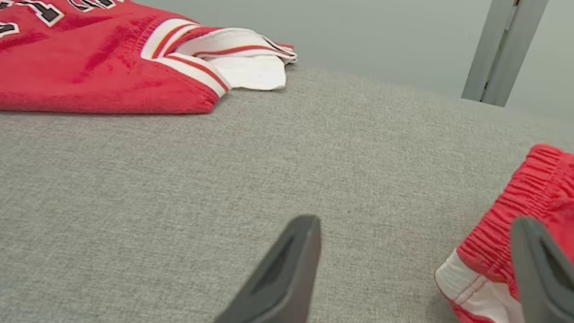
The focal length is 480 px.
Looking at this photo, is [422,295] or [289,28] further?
[289,28]

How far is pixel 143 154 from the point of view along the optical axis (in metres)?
0.287

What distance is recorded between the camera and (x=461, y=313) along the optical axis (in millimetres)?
187

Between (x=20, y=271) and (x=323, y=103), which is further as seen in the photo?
(x=323, y=103)

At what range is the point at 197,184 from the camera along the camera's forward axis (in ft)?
0.879

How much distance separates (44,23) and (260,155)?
0.597 feet

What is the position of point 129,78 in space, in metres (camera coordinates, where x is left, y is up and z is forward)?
(0.095, 0.051, 0.331)

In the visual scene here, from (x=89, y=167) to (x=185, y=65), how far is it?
97 millimetres

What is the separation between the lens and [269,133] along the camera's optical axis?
0.318m

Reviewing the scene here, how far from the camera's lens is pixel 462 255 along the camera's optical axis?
17.2cm

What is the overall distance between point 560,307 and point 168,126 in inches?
10.84

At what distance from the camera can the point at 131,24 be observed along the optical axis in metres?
0.374

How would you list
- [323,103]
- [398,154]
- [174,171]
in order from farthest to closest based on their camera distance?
[323,103] > [398,154] > [174,171]

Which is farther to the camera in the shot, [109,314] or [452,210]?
[452,210]

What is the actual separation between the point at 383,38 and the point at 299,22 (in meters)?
0.121

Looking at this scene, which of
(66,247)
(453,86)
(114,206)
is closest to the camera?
(66,247)

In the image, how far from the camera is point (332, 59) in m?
0.728

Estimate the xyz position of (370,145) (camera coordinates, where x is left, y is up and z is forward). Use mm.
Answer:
(-56, 12, 317)

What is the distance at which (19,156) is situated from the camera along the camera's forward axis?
0.922ft

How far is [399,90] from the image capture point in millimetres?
422

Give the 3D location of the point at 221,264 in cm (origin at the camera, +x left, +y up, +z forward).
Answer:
(2.8, -4.7, 22.3)

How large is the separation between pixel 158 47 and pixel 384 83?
0.186 meters

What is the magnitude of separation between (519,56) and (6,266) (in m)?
0.678
